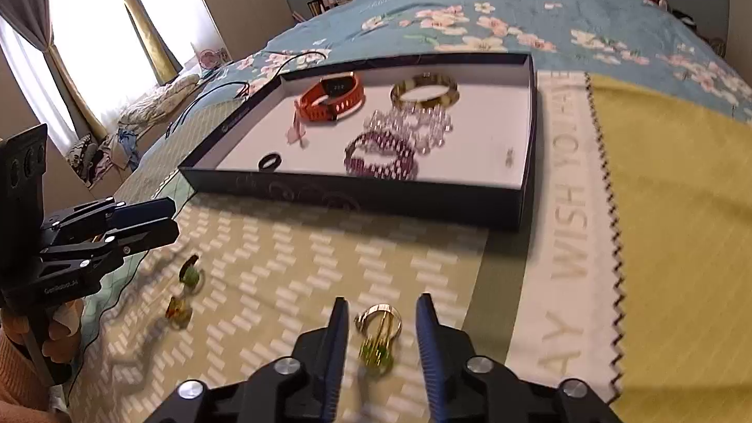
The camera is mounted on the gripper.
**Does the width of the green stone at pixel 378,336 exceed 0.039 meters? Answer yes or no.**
No.

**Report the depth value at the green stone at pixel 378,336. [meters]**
0.141 meters.

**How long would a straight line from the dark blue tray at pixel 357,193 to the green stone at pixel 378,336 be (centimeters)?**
Close to 8.3 centimeters.

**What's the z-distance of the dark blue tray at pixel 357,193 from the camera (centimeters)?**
It's about 18.4 centimeters away.

